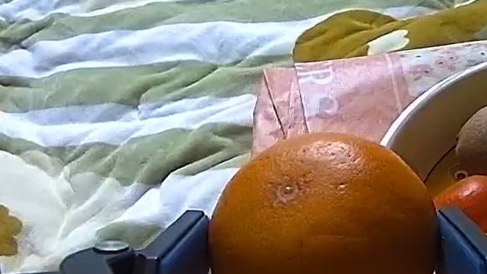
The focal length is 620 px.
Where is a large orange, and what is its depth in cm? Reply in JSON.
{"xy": [323, 230], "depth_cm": 12.7}
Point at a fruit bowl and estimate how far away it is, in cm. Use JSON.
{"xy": [424, 132], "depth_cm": 29.5}
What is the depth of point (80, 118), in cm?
68.9
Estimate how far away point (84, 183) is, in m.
0.605
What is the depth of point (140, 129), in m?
0.652
